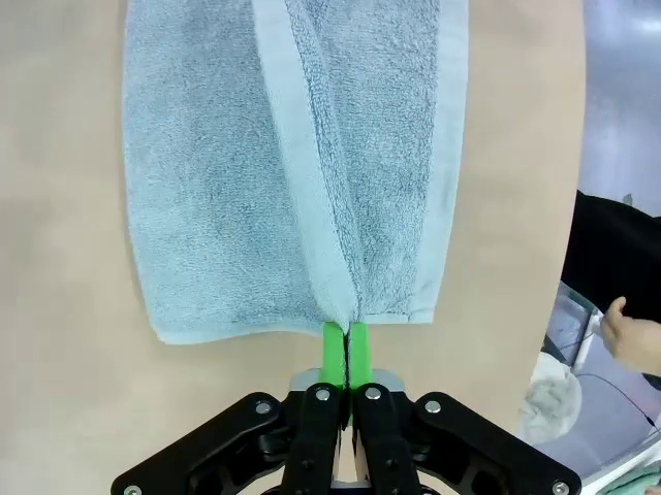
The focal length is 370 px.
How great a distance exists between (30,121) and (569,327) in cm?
186.5

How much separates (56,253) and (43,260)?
0.012 m

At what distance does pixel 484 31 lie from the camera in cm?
18.3

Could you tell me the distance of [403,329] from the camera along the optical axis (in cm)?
23.9

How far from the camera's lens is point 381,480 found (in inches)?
2.90

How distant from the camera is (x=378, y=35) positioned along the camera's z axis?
0.575 ft

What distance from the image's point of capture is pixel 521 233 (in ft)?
0.758

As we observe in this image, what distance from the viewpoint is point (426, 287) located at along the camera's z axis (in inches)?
8.87

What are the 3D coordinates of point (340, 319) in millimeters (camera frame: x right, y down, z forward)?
(3, 25, 146)

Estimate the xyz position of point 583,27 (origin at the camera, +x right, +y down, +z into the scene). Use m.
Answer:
(0.180, -0.165, 0.188)

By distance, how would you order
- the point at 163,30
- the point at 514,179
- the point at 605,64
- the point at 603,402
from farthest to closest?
the point at 603,402 > the point at 605,64 > the point at 514,179 > the point at 163,30

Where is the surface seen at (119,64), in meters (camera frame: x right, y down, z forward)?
(-0.114, -0.103, 0.159)

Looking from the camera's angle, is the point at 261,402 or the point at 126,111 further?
the point at 126,111

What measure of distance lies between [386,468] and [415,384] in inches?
7.54

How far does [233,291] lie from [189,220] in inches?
1.73

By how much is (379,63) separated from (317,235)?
0.103 metres

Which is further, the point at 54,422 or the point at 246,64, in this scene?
the point at 54,422

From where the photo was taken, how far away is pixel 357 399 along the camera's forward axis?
0.340 feet

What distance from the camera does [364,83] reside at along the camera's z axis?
183 mm

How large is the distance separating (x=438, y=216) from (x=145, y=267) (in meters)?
0.171

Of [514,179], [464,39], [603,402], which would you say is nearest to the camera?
[464,39]

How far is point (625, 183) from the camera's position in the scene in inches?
50.36

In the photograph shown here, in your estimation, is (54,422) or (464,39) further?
(54,422)
